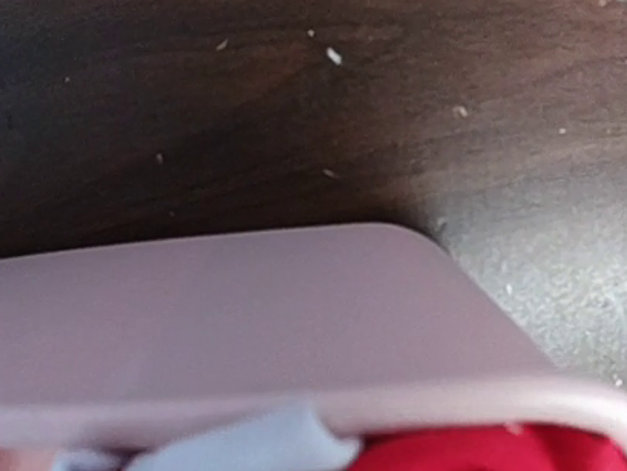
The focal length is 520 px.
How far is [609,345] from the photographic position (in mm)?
134

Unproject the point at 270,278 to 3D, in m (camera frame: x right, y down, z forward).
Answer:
(-0.007, 0.007, 0.089)

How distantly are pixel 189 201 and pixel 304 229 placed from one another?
0.093ft

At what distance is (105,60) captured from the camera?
11.1 centimetres

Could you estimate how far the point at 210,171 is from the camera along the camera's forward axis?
11.9 centimetres

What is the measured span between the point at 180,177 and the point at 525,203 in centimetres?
8.4

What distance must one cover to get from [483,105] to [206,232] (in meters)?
0.073

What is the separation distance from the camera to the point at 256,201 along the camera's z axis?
122mm

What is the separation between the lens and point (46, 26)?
4.24 inches

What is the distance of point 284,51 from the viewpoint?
0.365 ft

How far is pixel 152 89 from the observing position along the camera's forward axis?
0.372ft

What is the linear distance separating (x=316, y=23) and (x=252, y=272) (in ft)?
0.188

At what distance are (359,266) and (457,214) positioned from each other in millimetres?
41

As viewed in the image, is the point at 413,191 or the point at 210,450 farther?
the point at 413,191

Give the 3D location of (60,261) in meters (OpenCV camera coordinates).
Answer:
(-0.059, 0.005, 0.110)

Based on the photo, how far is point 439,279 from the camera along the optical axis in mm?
83

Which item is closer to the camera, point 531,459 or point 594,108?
point 531,459

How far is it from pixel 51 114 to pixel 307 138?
63 millimetres

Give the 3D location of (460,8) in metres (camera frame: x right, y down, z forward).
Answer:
(0.032, -0.053, 0.108)

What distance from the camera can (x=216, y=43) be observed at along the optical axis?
0.111 metres
